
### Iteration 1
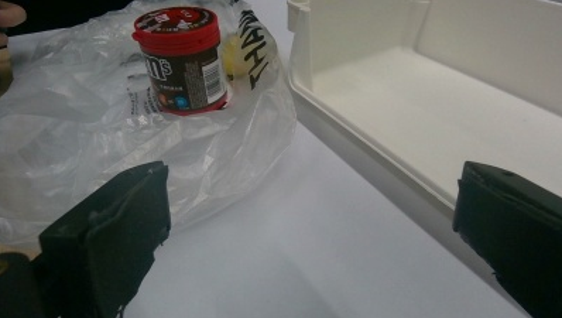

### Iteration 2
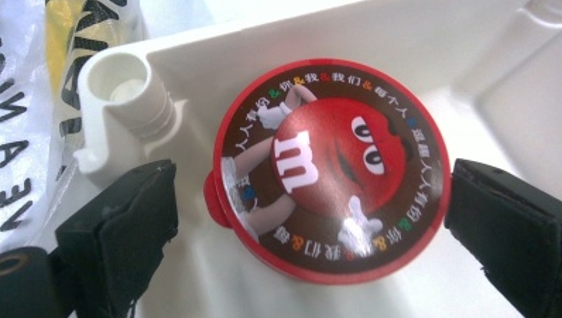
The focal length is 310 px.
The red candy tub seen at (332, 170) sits 0.078 m from the camera.
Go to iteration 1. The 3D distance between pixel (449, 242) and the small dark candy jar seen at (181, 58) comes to 0.222 m.
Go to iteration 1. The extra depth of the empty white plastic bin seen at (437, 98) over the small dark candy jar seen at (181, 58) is 0.062 m.
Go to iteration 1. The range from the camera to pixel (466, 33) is 0.315 m.
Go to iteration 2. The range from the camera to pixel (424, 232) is 0.075 m.
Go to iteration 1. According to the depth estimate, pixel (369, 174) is 0.218 m from the camera.
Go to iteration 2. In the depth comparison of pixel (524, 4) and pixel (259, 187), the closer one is pixel (259, 187).
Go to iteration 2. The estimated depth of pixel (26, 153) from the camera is 0.155 m.
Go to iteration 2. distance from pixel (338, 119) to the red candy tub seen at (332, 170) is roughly 0.015 m
